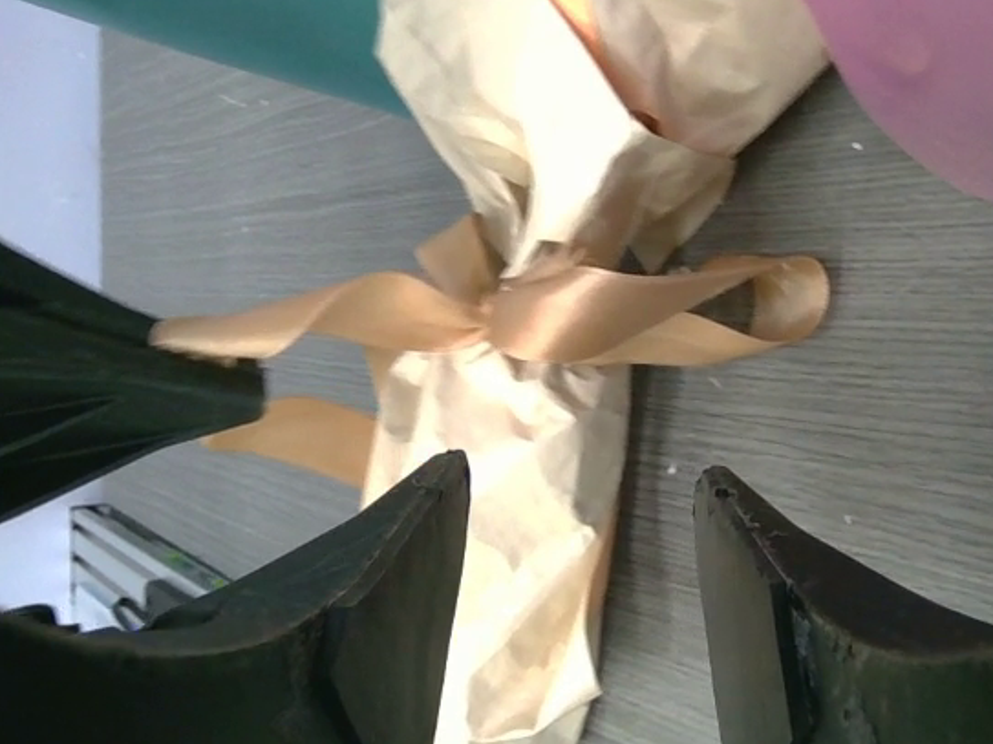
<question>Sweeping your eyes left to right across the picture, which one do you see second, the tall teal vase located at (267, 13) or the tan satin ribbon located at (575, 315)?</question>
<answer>The tan satin ribbon.</answer>
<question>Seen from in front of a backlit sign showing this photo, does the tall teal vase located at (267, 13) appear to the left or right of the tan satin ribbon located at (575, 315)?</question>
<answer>Left.</answer>
